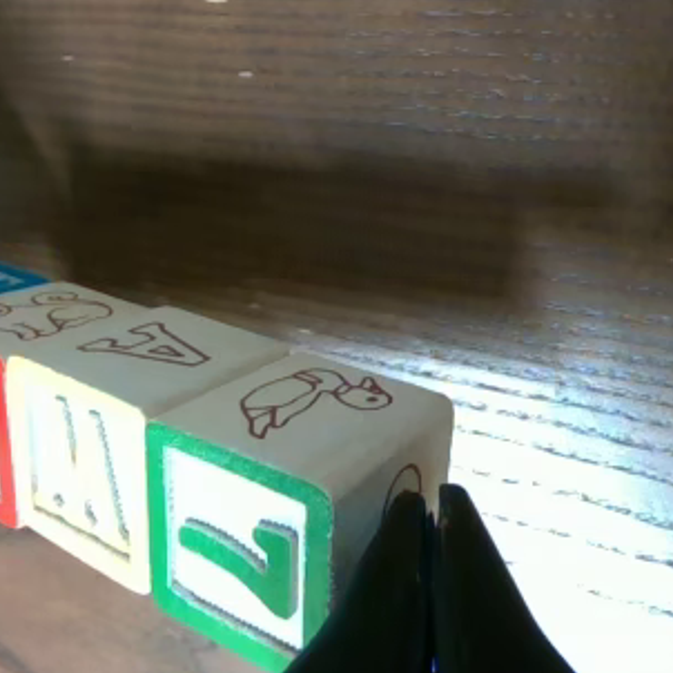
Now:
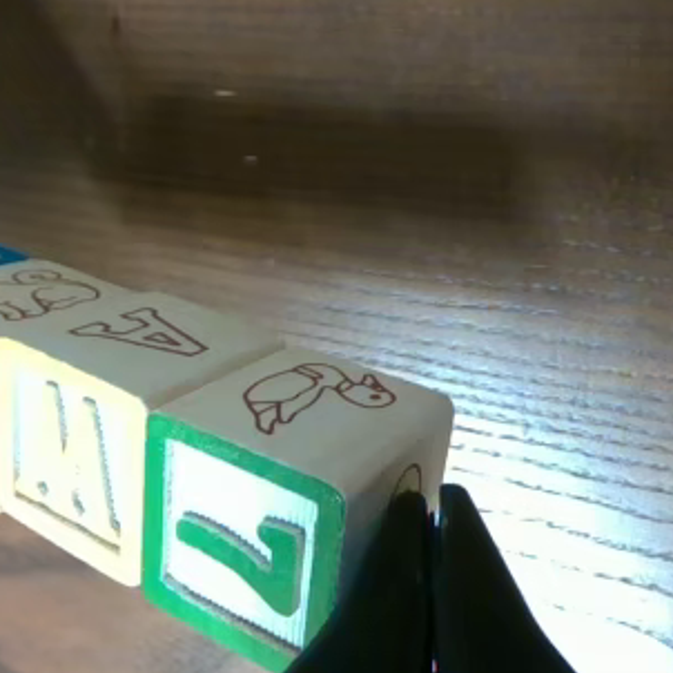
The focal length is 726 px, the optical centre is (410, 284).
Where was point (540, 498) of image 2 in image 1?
[561, 466]
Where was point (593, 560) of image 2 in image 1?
[621, 536]
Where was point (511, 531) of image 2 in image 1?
[528, 503]
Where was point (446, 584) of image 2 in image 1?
on the gripper
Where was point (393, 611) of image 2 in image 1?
on the gripper
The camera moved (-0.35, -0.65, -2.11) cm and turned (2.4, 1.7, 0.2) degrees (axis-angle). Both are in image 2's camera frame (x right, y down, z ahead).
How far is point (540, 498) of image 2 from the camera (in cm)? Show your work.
Match in image 1: (561, 466)
Lens distortion: small
Corrected for the turn = (561, 466) rotated by (-2.4, -1.7, -0.2) degrees = (541, 497)
Shift in x = 541 - 540 = 1 px, too small to triangulate
Estimated depth ≈ 17.1 cm
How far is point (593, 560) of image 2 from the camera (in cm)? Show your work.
Match in image 1: (621, 536)
Lens distortion: small
Corrected for the turn = (621, 536) rotated by (-2.4, -1.7, -0.2) degrees = (602, 568)
Shift in x = 602 - 593 = 9 px, too small to triangulate
Estimated depth ≈ 16.9 cm
